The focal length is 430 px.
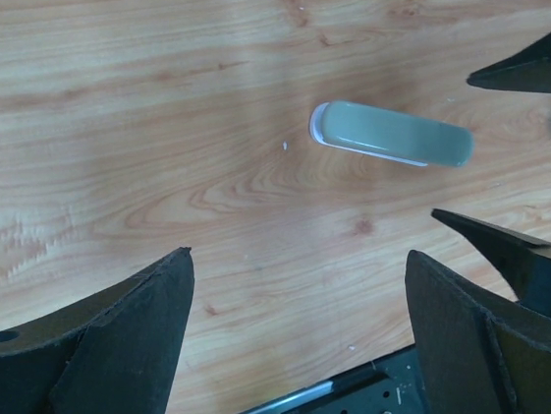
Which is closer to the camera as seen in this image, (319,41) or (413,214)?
(319,41)

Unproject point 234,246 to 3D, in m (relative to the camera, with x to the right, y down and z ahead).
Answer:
(-0.029, 0.028, 0.305)

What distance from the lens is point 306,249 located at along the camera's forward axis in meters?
0.32

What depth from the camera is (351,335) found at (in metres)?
0.34

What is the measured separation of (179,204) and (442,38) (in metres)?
0.24

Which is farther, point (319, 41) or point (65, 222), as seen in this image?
point (319, 41)

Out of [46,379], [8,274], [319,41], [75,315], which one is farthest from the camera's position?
[319,41]

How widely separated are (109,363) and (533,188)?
15.76 inches

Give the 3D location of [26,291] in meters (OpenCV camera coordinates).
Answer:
(-0.155, 0.053, 0.272)

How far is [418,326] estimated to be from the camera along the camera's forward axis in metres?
0.13

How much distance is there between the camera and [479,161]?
354mm

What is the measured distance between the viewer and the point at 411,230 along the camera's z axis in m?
0.34

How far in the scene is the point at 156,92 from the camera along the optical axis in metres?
0.28

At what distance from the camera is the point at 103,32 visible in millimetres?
262

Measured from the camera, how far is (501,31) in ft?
1.12

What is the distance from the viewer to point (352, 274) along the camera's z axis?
0.34 metres

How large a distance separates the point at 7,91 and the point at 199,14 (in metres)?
0.12

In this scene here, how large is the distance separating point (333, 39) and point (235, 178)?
122 millimetres

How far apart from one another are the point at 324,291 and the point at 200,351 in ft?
0.34

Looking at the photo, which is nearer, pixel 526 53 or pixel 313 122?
pixel 526 53

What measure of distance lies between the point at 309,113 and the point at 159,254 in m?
0.14

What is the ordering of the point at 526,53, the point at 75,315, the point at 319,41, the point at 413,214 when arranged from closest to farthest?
1. the point at 75,315
2. the point at 526,53
3. the point at 319,41
4. the point at 413,214

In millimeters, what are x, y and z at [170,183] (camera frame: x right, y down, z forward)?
(-69, -16, 286)
